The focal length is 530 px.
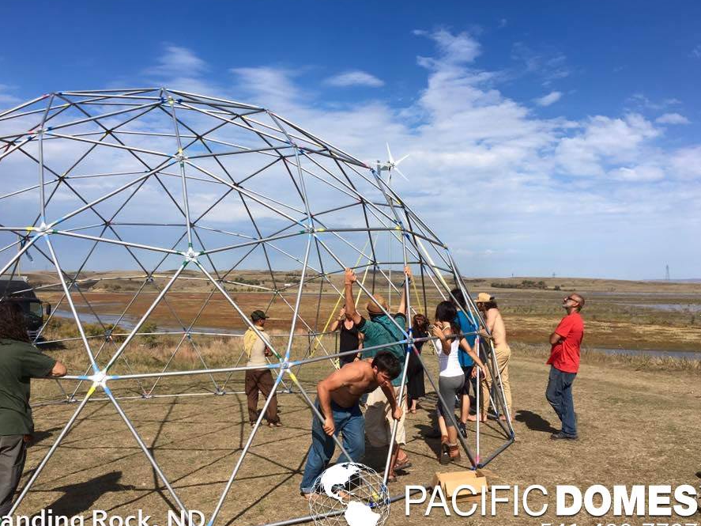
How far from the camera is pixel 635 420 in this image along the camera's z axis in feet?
36.5

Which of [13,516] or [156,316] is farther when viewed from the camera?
[156,316]

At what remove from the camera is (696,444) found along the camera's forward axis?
9380 millimetres

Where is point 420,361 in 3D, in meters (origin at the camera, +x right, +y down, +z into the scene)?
(1.10, 1.55, 8.30)

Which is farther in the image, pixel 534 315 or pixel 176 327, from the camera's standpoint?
pixel 534 315

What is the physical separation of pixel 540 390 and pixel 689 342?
2204cm

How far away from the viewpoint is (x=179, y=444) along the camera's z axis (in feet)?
32.1

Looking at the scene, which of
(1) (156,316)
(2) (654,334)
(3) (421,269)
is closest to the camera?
(3) (421,269)

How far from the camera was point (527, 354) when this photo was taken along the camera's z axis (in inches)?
854

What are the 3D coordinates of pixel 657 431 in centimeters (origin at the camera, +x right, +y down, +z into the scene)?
(590, 324, 1028)

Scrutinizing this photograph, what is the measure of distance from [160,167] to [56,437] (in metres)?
5.86

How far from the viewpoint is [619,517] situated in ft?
21.9

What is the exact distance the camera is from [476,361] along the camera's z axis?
27.4 feet

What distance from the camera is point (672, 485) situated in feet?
24.9

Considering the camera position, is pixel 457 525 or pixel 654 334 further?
pixel 654 334

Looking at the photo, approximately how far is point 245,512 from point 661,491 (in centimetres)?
561

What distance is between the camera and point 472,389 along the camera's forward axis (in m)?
12.8

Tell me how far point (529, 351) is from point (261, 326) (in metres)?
15.2

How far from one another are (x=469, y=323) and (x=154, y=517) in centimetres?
616

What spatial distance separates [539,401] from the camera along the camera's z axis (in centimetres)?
1307

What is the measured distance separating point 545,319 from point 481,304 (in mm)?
38697

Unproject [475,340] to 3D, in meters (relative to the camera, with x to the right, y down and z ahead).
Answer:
(2.32, 1.44, 9.84)

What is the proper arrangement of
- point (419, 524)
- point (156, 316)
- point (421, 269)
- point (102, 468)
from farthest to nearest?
point (156, 316) > point (421, 269) > point (102, 468) > point (419, 524)
